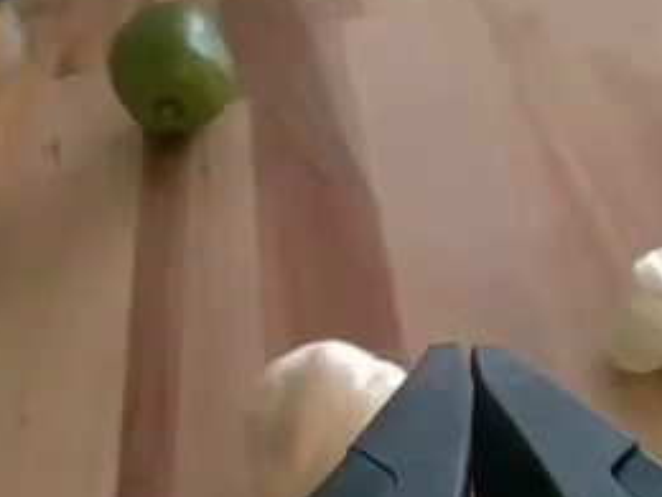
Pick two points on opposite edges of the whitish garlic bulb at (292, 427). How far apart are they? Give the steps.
True size ~ 3.9 cm
Edge pixels: (254, 477), (354, 348)
Size in pixels = sqrt((354 - 254)**2 + (477 - 348)**2) = 163 px
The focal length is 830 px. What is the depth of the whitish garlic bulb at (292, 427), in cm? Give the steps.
Depth = focal length * true size / size in pixels = 830 * 3.9 / 163 = 19.9 cm
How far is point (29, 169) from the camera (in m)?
0.329
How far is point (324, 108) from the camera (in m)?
0.339
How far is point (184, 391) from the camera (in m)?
0.251
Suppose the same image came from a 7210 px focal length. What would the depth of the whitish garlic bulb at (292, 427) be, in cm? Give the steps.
Depth = focal length * true size / size in pixels = 7210 * 3.9 / 163 = 172.5 cm
